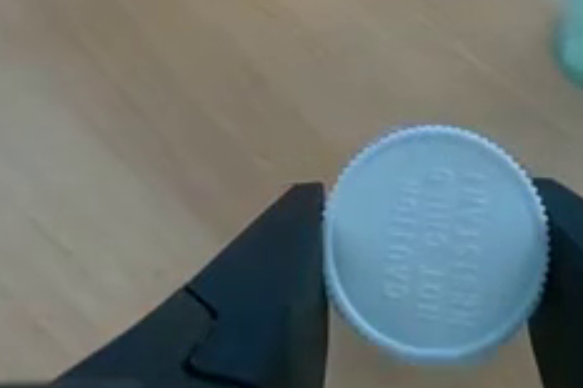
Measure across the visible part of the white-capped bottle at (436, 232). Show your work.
True size ≈ 2.6 cm
Opposite edges: (436, 126), (436, 364)
Size in the image = 364 - 126 = 238 px
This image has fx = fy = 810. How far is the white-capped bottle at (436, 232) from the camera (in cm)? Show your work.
Depth = focal length * true size / size in the image = 810 * 2.6 / 238 = 8.8 cm
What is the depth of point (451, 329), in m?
0.09
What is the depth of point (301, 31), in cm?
17.2
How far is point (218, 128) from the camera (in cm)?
16.5
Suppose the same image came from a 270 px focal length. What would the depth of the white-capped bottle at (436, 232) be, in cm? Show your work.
Depth = focal length * true size / size in the image = 270 * 2.6 / 238 = 2.9 cm
